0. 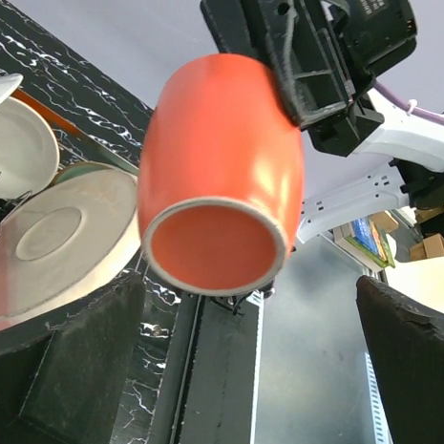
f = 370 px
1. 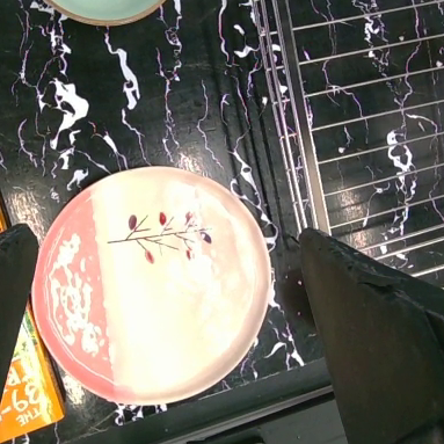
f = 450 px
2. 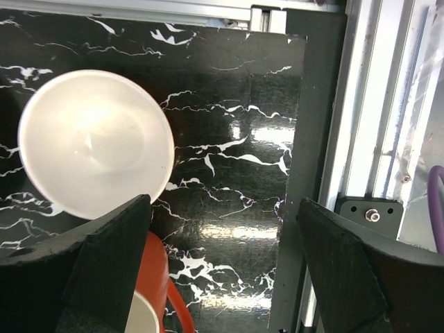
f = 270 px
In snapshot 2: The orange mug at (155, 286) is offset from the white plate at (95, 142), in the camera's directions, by 66 mm to the right, 116 mm down and 41 mm back.
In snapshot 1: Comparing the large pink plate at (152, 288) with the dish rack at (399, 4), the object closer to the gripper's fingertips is the large pink plate.
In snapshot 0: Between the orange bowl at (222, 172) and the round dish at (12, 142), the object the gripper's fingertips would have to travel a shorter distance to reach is the orange bowl.
